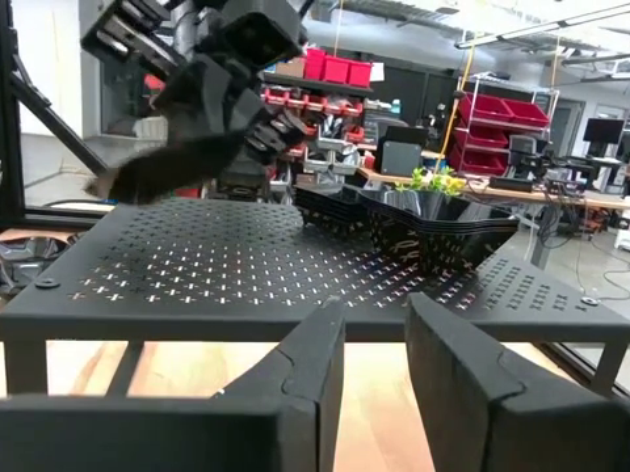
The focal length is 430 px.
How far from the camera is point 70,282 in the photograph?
20.5 cm

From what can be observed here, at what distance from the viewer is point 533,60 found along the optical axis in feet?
14.528

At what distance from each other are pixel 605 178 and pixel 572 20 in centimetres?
187.8

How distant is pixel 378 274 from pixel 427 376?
0.602 feet

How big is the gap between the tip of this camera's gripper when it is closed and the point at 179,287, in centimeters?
13.5

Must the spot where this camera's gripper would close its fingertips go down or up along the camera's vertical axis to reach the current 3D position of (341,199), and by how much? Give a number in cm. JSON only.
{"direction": "up", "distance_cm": 4.6}

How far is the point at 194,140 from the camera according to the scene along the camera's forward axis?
28.5 centimetres

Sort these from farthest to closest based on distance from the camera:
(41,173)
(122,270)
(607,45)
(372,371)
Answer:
(607,45) > (41,173) > (372,371) > (122,270)

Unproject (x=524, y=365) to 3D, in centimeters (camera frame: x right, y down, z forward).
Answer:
(3.3, 2.0, 6.5)

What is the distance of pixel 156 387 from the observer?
0.368 m

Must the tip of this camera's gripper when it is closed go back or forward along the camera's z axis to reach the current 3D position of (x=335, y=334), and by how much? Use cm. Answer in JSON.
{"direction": "back", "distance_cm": 2.9}

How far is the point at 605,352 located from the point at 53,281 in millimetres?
303

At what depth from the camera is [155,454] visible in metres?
0.035

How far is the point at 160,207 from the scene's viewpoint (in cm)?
33.7

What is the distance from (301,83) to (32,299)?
213.9 cm

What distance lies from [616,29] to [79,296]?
215.11 inches

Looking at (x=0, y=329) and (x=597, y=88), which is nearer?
(x=0, y=329)

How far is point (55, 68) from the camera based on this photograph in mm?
4474

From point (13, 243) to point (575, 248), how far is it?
178.22 inches

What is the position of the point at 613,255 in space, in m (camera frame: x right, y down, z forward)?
(2.887, 0.185, 3.975)

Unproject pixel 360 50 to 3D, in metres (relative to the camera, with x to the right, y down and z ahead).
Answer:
(0.469, -1.917, 4.364)

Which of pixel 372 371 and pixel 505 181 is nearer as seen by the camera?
pixel 372 371

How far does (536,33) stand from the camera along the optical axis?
430.5 cm

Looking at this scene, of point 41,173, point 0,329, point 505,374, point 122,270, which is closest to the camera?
point 505,374

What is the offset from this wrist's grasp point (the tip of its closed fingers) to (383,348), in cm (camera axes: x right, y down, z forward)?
(6.4, 10.8, 36.7)

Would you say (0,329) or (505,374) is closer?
(505,374)

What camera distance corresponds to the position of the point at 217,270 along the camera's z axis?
0.796 ft
